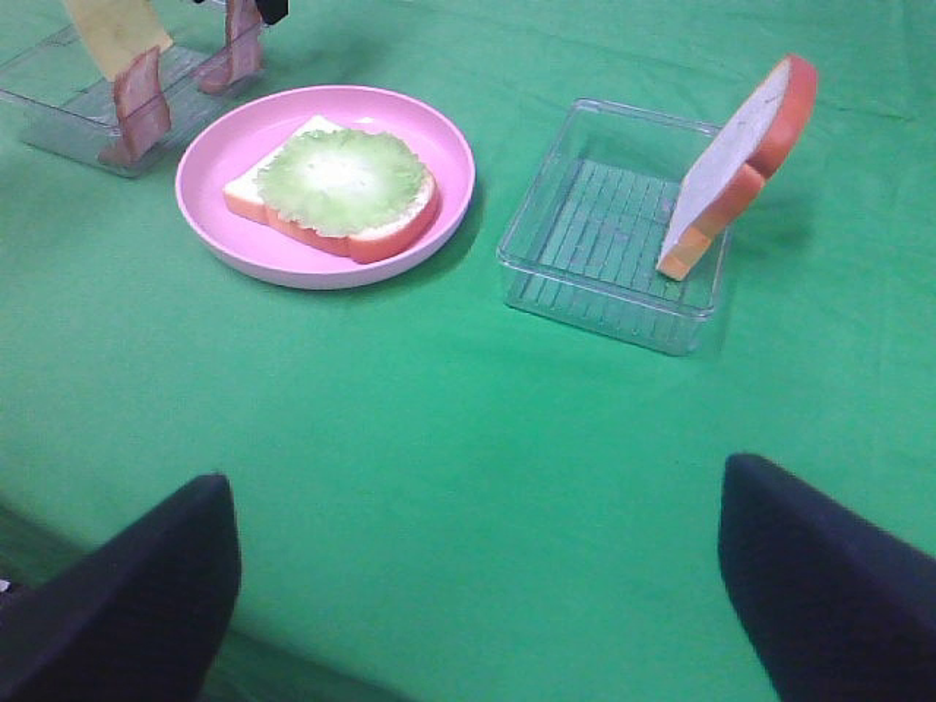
What distance lies between the orange crust located at (x=791, y=117) and the tips of the gripper? Tell me briefly.
Around 37.2 centimetres to the orange crust located at (x=791, y=117).

